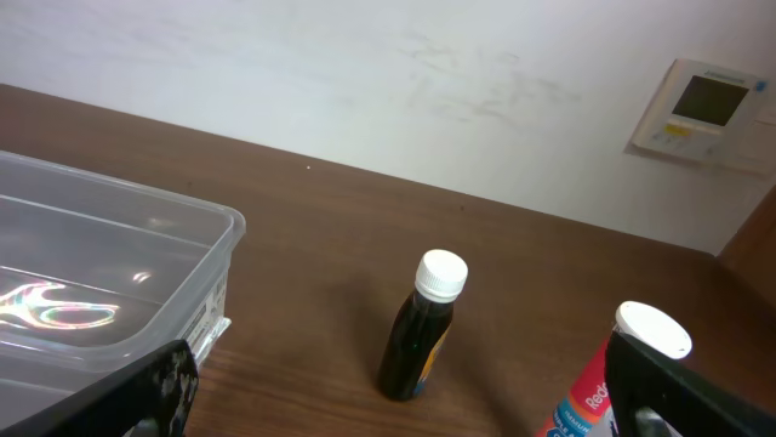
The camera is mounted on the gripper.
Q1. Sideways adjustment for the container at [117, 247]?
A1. Left 201mm.

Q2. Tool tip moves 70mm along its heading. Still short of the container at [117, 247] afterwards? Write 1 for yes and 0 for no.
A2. 1

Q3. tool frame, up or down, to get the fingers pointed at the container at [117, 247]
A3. Down.

